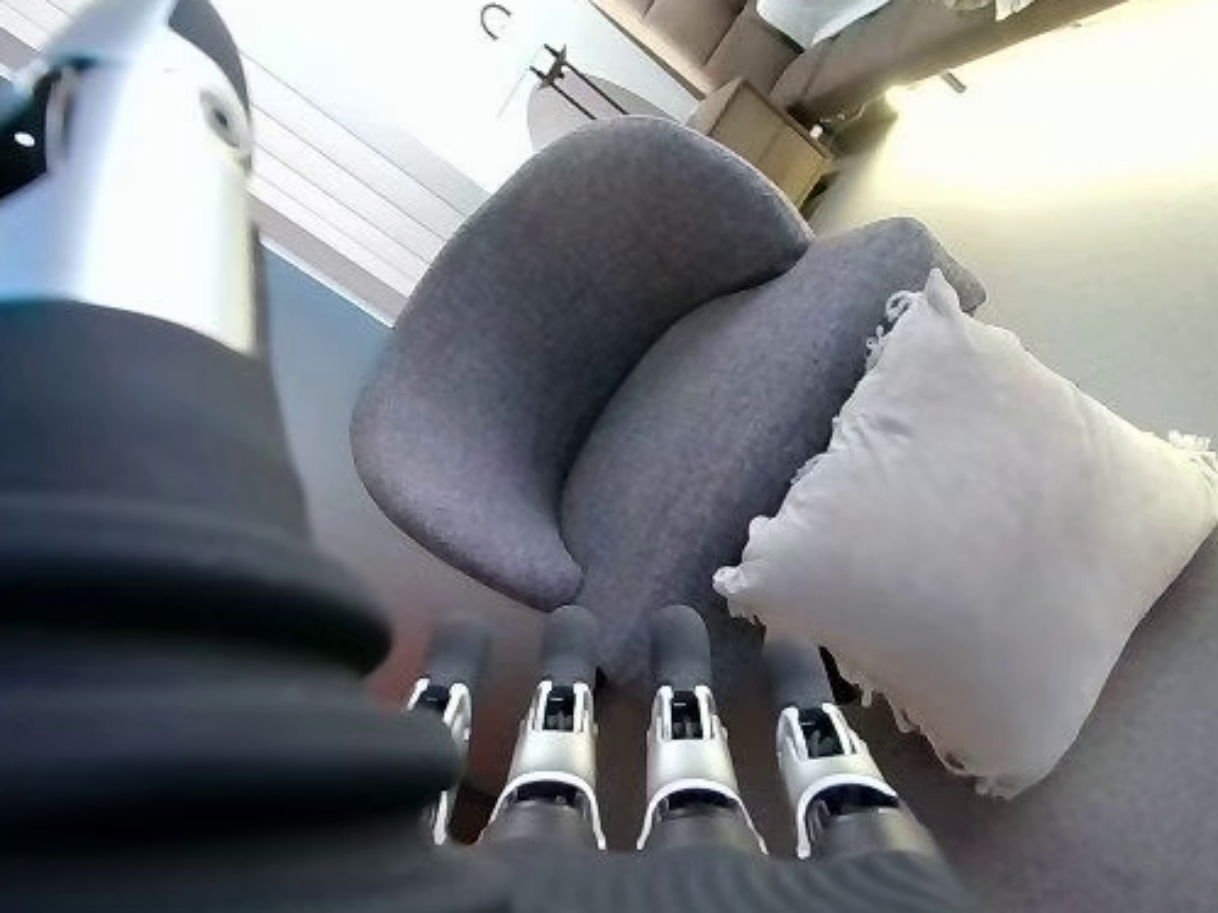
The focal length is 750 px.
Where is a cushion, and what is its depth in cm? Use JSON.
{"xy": [980, 538], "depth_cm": 67.7}
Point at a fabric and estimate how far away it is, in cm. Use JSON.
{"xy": [779, 389], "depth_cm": 80.1}
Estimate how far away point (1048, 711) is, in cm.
69.1
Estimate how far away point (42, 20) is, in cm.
172.7
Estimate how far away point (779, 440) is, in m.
0.78
